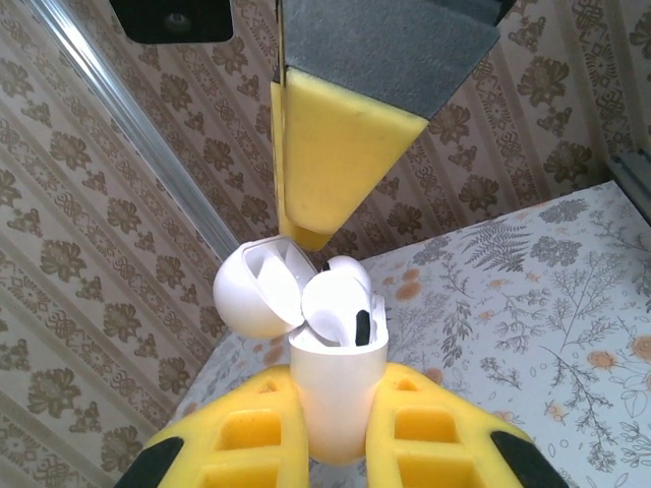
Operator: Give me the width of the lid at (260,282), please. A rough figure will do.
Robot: approx. 2 centimeters
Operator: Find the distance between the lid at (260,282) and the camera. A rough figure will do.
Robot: approx. 8 centimeters
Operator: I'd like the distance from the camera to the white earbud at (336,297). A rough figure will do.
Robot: approx. 8 centimeters
